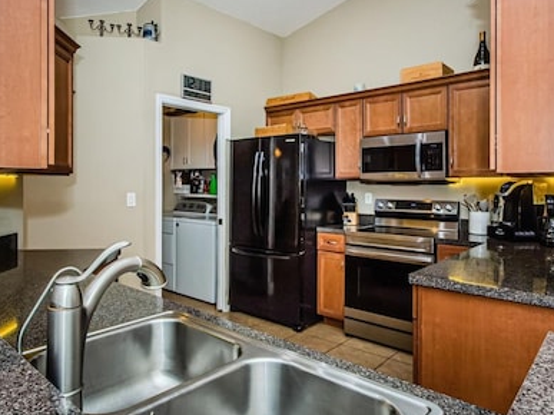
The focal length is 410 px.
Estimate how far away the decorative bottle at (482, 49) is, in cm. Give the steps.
Endpoints: (481, 30), (481, 67)
True span ~ 29.5 cm
Span in the image = 67 - 30 = 37 px
Depth = focal length * true span / span in the image = 410 * 29.5 / 37 = 326.9 cm
